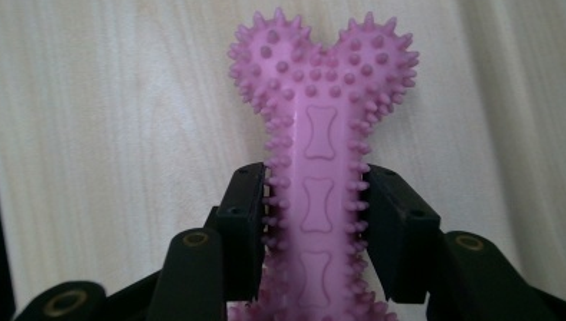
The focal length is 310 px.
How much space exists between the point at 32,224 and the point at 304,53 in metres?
0.123

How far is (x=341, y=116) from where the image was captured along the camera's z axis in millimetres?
77

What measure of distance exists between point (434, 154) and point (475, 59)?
0.131 ft

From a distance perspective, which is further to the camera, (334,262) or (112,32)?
(112,32)

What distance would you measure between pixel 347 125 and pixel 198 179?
6.6 centimetres

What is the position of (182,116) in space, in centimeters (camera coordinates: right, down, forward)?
(-3.9, -1.7, 12.1)

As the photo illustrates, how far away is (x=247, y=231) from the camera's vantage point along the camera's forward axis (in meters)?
0.068

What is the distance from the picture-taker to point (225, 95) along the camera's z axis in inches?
4.78

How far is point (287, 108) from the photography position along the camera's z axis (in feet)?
0.254

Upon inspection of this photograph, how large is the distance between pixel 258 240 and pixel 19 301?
11.0 cm

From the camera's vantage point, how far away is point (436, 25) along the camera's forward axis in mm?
121

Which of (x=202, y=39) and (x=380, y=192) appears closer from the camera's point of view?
(x=380, y=192)

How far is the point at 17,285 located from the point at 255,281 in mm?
108

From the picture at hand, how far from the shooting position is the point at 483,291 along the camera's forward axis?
0.168 ft

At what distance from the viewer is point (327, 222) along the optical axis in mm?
74

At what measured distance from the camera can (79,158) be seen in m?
0.122

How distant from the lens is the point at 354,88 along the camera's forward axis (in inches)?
3.04

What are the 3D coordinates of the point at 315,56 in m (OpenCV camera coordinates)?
(0.008, -0.025, 0.076)

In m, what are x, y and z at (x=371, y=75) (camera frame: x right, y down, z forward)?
(0.022, -0.021, 0.078)

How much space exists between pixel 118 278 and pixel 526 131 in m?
0.164
